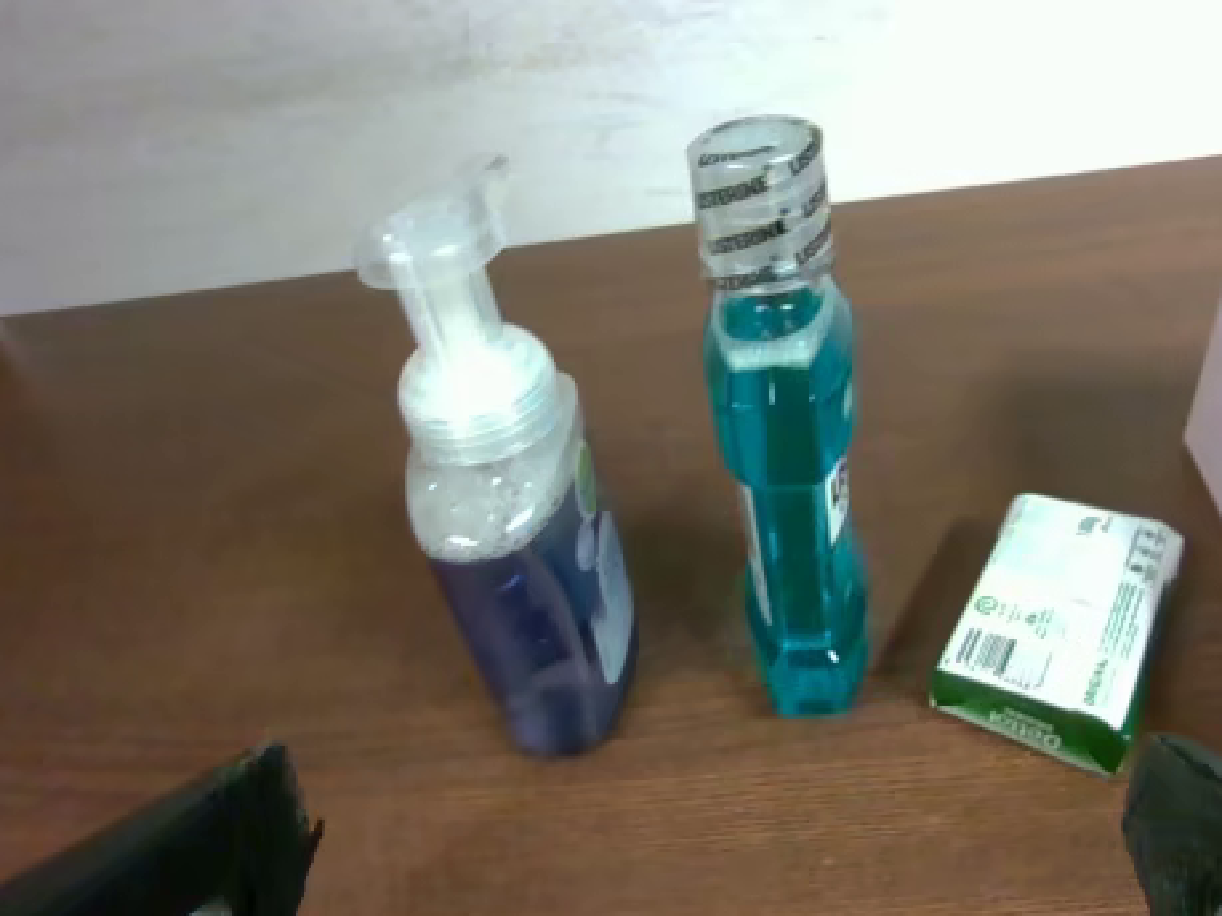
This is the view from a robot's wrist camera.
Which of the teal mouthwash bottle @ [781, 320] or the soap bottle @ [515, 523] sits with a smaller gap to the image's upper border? The teal mouthwash bottle
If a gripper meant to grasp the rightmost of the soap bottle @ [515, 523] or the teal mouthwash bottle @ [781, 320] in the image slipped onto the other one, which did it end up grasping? The soap bottle
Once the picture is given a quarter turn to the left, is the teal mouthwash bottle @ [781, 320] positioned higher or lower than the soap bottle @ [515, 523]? Higher
